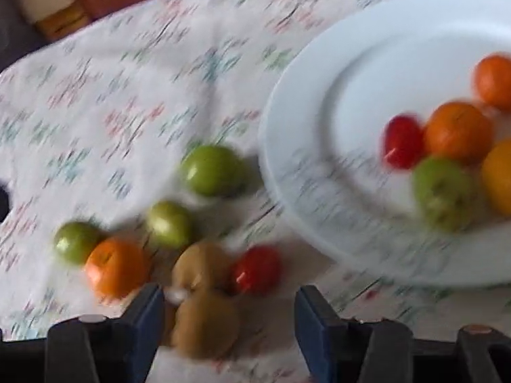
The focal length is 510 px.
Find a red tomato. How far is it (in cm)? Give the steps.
Pixel: (403, 137)
Endpoints: (382, 142), (424, 142)
Size in the image = 424 - 382 = 42 px
Actual size ~ 2.0 cm
Depth = focal length * actual size / size in the image = 510 * 2.0 / 42 = 24.3 cm
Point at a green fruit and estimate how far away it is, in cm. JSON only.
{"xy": [445, 191], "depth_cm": 18.8}
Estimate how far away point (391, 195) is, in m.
0.226
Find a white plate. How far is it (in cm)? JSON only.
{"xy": [411, 51], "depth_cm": 28.0}
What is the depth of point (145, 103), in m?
0.357
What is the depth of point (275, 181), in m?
0.245
